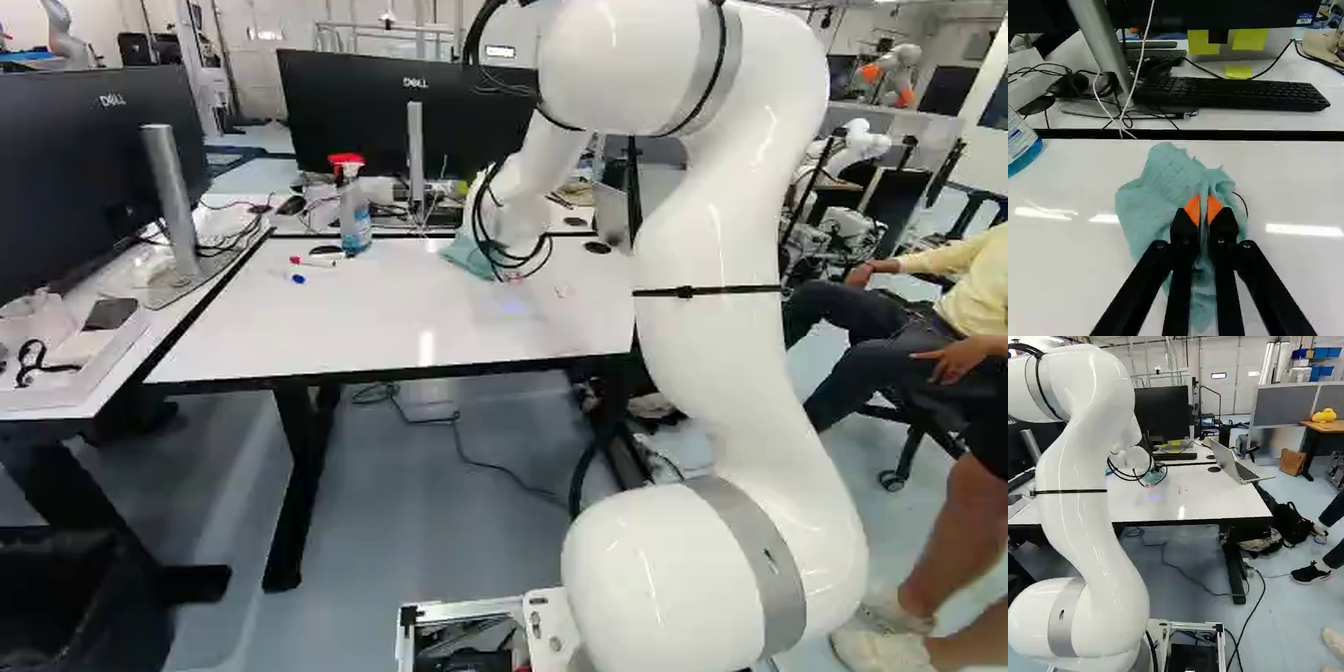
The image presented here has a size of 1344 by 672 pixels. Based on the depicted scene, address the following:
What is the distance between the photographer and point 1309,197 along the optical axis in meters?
0.227

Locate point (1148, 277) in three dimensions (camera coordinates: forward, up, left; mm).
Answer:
(103, -67, 17)

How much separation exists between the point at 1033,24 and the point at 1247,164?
53.6 cm

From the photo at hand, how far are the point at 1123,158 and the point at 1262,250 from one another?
27.8 cm

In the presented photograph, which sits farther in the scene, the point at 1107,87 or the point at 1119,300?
the point at 1107,87

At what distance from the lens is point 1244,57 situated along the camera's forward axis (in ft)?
1.785

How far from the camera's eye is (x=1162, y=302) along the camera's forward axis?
182mm

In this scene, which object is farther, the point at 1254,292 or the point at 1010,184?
the point at 1010,184

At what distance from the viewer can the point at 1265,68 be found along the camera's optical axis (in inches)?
19.71

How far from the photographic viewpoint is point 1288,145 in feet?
0.979

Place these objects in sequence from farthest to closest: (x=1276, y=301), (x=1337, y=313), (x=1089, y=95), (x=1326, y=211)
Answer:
(x=1089, y=95) > (x=1326, y=211) > (x=1337, y=313) > (x=1276, y=301)

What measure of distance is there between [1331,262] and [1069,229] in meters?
0.351

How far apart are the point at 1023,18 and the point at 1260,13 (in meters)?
0.485

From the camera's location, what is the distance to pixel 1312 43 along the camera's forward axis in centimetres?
54.3

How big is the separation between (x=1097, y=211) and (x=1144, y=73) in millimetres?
384

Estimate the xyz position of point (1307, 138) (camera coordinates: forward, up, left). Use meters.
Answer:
(0.314, 0.063, -0.276)

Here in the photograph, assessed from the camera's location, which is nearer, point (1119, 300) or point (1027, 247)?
point (1119, 300)

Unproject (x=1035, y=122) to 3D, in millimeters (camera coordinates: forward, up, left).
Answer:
(440, 104, 322)

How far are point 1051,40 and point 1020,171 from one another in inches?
16.40

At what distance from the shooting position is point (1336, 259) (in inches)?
6.78

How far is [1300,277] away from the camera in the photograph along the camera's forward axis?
0.552 feet

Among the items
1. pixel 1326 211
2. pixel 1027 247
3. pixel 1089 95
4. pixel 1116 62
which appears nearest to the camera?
pixel 1326 211

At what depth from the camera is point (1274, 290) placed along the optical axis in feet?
0.272
